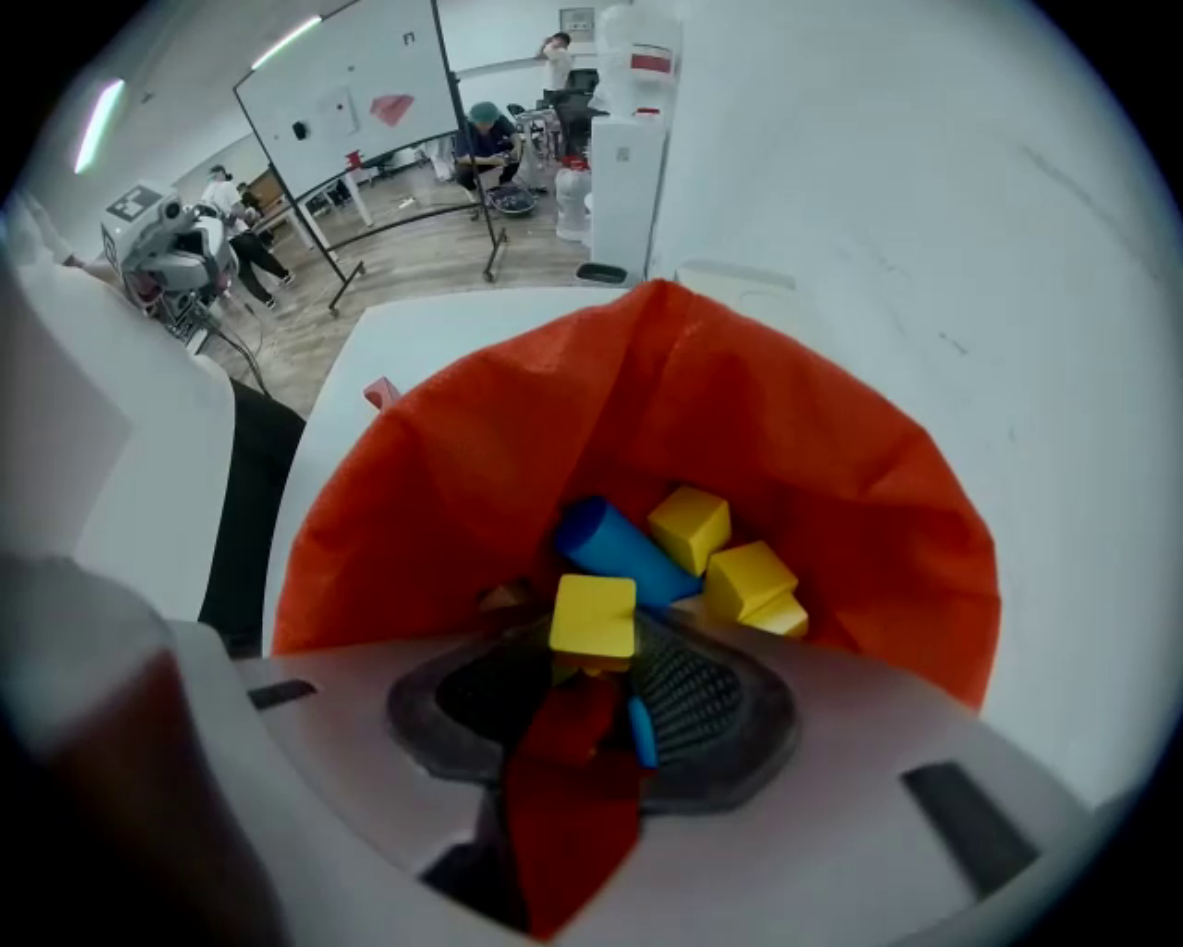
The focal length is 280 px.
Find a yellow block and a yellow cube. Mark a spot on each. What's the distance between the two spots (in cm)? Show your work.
Yellow block: pixel (745, 578), depth: about 10.9 cm
Yellow cube: pixel (692, 524), depth: about 12.4 cm
Gap in the image plane: about 3.1 cm
Depth gap = 12.4 - 10.9 = 1.5 cm
Straight-line distance = sqrt(gap in the image plane^2 + depth gap^2) = sqrt(3.1^2 + 1.5^2) = 3.4 cm
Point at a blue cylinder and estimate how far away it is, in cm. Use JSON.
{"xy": [594, 537], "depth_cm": 10.6}
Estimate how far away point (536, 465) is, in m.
0.067
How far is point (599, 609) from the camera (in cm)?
10.1
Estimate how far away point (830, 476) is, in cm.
5.7
